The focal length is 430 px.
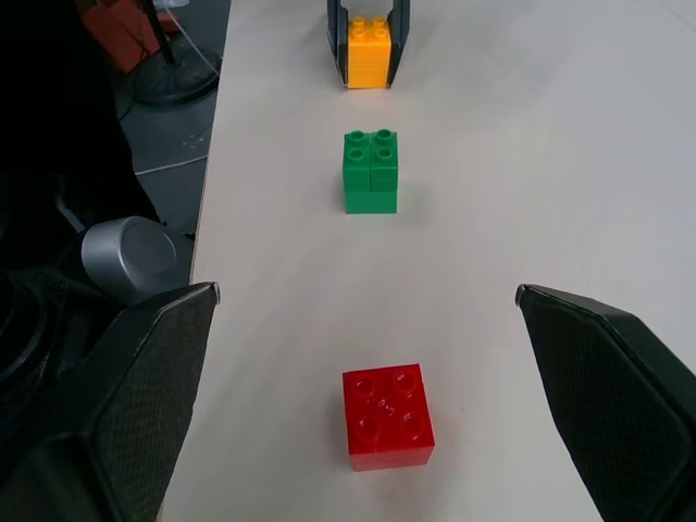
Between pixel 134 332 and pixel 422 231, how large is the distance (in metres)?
0.200

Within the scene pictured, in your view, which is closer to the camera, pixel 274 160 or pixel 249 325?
pixel 249 325

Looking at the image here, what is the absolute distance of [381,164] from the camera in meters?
0.228

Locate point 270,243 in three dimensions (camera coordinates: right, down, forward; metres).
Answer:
(-0.042, -0.010, 0.250)

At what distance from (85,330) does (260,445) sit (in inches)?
7.87

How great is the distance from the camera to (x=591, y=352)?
7.3 centimetres

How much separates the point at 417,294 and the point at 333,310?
0.044 metres

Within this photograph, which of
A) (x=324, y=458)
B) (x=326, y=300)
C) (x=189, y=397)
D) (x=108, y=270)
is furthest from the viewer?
(x=108, y=270)

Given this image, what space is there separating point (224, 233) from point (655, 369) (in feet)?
0.749

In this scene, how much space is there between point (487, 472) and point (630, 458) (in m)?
0.122

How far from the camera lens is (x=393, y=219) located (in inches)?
10.02

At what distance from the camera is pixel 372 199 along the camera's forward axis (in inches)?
9.67

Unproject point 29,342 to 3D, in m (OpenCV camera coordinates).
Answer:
(-0.199, 0.052, 0.269)

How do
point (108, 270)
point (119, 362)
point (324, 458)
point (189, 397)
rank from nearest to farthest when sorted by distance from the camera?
point (119, 362) → point (189, 397) → point (324, 458) → point (108, 270)

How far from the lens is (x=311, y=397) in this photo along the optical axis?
0.637 feet

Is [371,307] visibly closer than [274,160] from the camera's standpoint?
Yes

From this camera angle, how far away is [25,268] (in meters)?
0.310

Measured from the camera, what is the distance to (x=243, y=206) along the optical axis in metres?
0.269

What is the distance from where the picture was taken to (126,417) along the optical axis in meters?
0.059

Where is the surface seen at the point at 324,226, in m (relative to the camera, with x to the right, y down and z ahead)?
(-0.010, -0.020, 0.254)

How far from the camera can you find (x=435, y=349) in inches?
8.00

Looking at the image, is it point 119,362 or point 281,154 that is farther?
point 281,154

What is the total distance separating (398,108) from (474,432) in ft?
0.764
